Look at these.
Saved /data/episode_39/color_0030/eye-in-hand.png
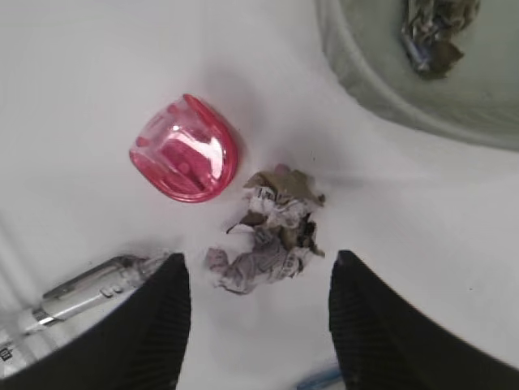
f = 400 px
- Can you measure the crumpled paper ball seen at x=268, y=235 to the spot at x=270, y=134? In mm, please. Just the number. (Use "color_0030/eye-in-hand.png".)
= 43
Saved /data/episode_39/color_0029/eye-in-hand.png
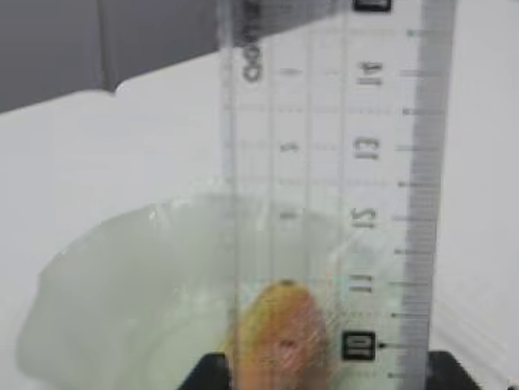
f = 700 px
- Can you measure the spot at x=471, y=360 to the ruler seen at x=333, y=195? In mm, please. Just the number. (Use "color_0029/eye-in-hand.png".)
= 377
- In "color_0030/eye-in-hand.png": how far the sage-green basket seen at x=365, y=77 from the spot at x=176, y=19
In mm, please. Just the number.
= 83
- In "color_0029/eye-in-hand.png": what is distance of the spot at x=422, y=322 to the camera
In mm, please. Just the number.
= 105
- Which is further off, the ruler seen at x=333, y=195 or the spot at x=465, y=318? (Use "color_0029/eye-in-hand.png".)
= spot at x=465, y=318
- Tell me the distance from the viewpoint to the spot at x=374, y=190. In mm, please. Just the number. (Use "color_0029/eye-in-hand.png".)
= 101
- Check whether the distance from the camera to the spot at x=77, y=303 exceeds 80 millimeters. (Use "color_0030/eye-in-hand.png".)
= yes
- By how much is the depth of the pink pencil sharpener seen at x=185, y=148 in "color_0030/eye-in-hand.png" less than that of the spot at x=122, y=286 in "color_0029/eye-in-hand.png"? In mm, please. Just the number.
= 295
